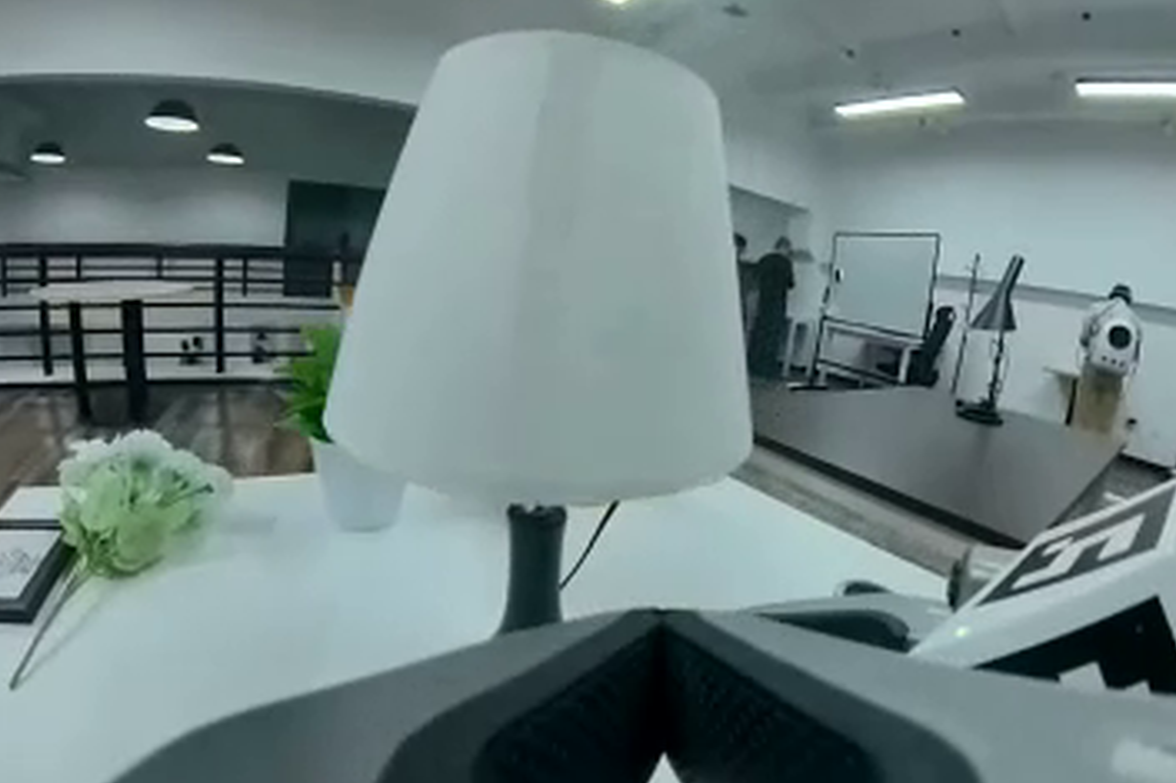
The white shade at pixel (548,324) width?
0.148 m

